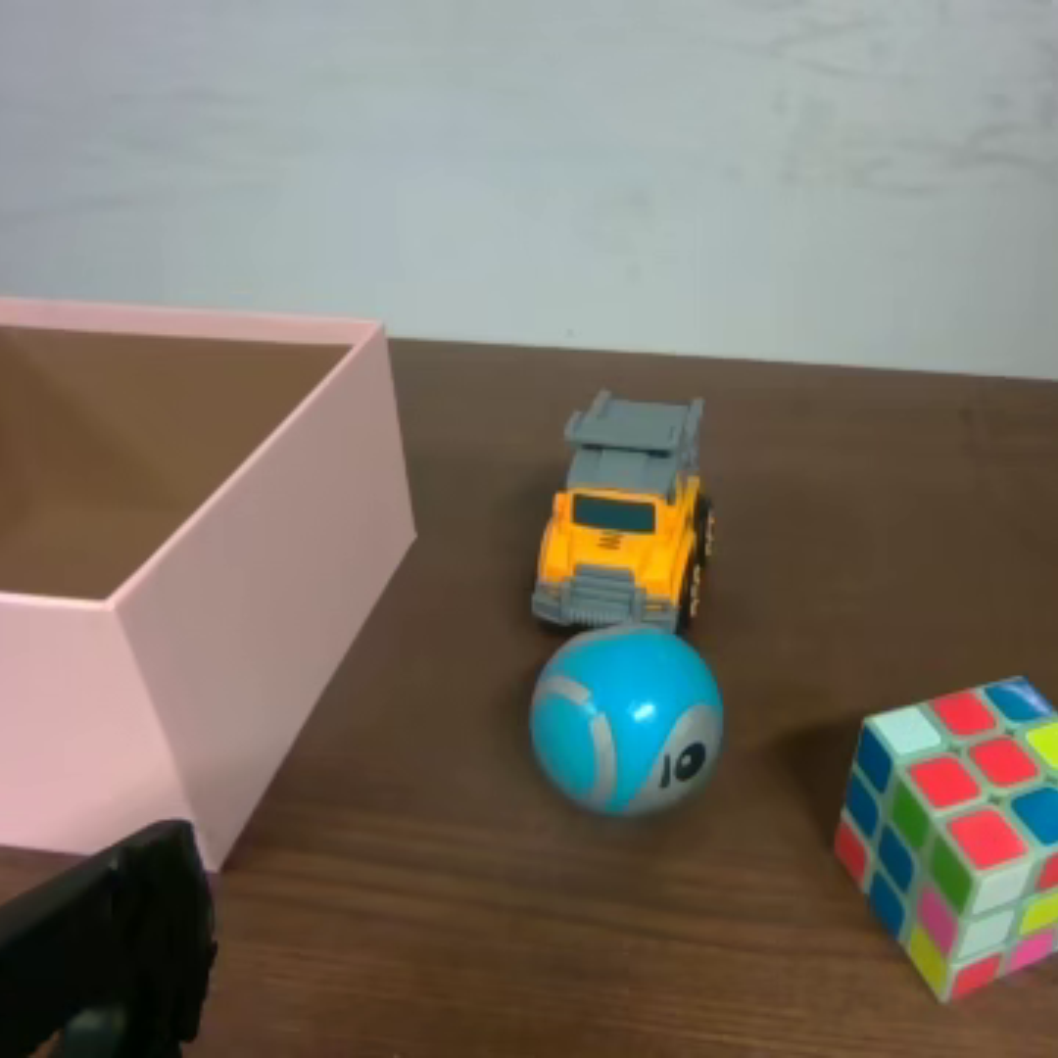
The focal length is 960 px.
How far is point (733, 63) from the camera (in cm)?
52.1
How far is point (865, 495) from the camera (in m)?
0.48
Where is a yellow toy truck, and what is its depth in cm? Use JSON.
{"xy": [627, 545], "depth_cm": 36.0}
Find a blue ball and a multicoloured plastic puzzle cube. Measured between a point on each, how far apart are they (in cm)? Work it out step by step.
Blue ball: at (627, 700), depth ≈ 27.6 cm
Multicoloured plastic puzzle cube: at (991, 821), depth ≈ 23.9 cm
Offset in the image plane ≈ 9.6 cm
Depth offset = 27.6 - 23.9 = 3.7 cm
Total distance = √(offset in the image plane² + depth offset²) = √(9.6² + 3.7²) = 10.3 cm
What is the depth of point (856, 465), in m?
0.51
